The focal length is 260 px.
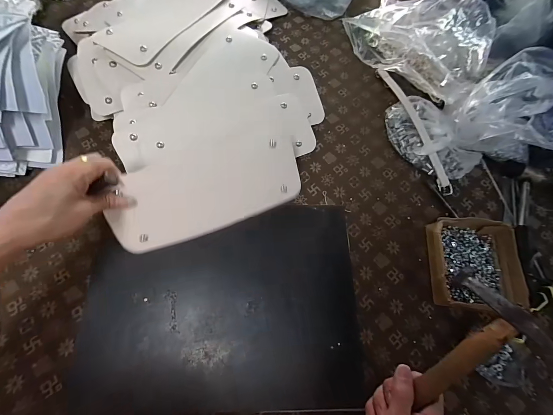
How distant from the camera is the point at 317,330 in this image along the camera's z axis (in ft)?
1.25

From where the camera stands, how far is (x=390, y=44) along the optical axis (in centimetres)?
58.3

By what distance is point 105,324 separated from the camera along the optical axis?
0.37m

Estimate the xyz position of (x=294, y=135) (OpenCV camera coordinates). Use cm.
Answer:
(3.4, -13.6, 48.8)

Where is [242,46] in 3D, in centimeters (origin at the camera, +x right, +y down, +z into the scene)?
(-6.5, -30.9, 49.7)

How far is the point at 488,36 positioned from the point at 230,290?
2.200 ft

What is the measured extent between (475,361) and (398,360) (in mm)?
108

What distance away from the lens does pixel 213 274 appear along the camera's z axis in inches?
15.57

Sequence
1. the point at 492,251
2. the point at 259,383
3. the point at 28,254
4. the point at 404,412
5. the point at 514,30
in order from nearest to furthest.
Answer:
the point at 404,412
the point at 259,383
the point at 28,254
the point at 492,251
the point at 514,30

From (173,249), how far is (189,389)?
0.19m

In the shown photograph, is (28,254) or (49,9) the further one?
(49,9)

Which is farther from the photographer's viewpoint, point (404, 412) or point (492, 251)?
point (492, 251)

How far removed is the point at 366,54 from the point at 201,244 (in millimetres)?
537

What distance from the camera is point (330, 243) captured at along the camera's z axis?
1.408 ft

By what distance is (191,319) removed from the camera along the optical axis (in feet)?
1.24

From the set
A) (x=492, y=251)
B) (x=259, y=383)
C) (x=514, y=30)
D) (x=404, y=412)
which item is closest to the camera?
(x=404, y=412)

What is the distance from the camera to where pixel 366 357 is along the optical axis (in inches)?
14.88

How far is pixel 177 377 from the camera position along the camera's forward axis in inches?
13.93

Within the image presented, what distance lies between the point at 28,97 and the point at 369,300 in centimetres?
63.2

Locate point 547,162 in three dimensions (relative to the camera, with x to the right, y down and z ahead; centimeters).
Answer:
(52.5, -8.6, 50.0)

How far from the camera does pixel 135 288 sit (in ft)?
1.27

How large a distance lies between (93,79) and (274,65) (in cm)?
32.5

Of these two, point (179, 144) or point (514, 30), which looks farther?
point (514, 30)
